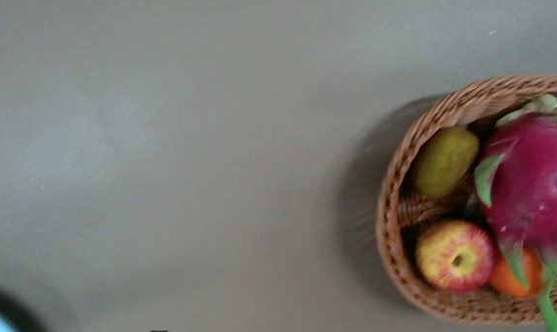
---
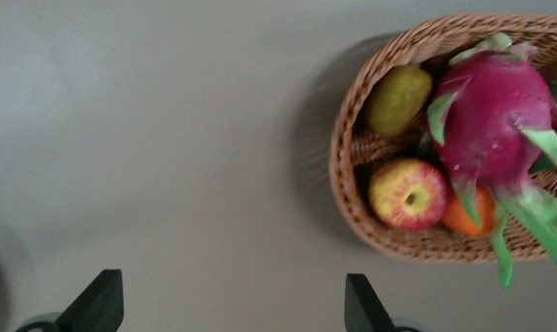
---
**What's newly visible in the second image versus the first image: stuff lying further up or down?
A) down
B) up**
A

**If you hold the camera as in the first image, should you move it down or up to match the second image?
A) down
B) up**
A

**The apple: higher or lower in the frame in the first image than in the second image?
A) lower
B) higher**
A

